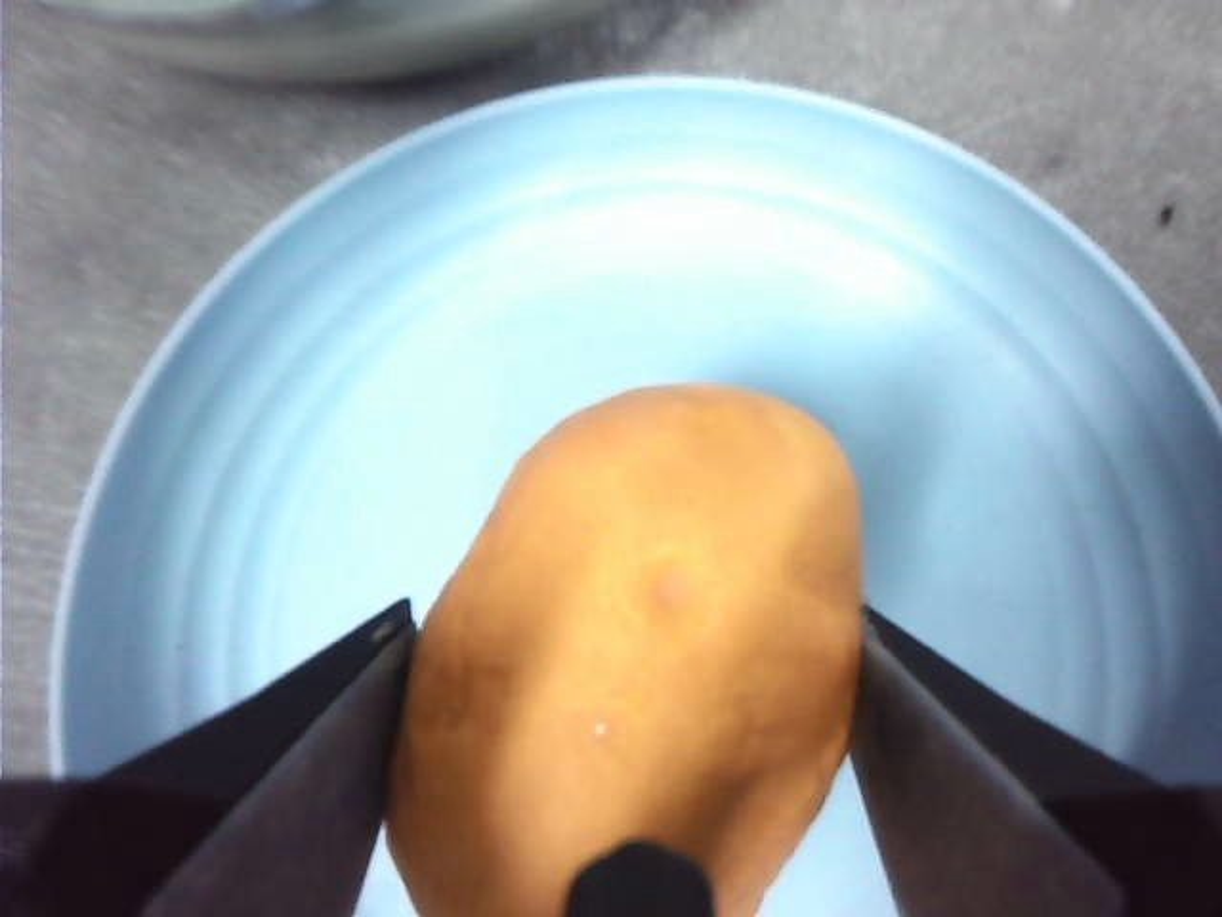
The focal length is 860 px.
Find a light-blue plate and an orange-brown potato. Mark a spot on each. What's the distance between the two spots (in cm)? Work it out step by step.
Light-blue plate: at (571, 251), depth ~ 17.4 cm
Orange-brown potato: at (642, 612), depth ~ 10.0 cm
Offset in the image plane ~ 6.1 cm
Depth offset = 17.4 - 10.0 = 7.4 cm
Straight-line distance = sqrt(offset in the image plane**2 + depth offset**2) = sqrt(6.1**2 + 7.4**2) = 9.6 cm
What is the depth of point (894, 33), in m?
0.188
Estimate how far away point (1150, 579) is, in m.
0.150
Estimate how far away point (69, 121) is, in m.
0.202
